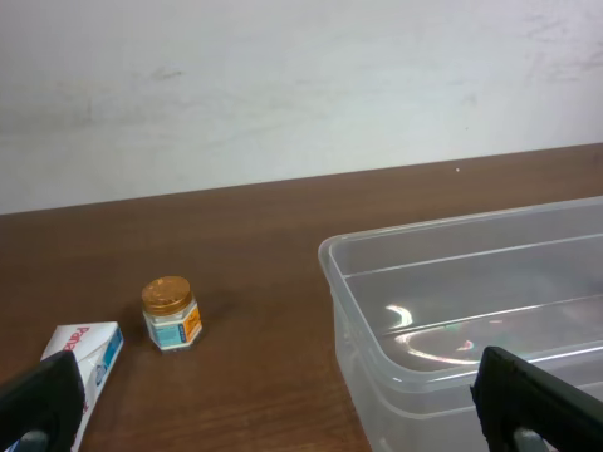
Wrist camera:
The segment joining the small gold-lidded jar near [171, 313] and the white wall near [255, 87] has a length of 36.6 centimetres.
The photo places the white wall near [255, 87] at a depth of 56.7 centimetres.
The segment joining point [351, 324] and point [456, 350] has a length of 14.0 centimetres.
From the viewpoint of this photo, the small gold-lidded jar near [171, 313] is 31.3 centimetres away.
Comparing how far point [589, 69] and point [456, 350] are from the camera, the farther is point [589, 69].
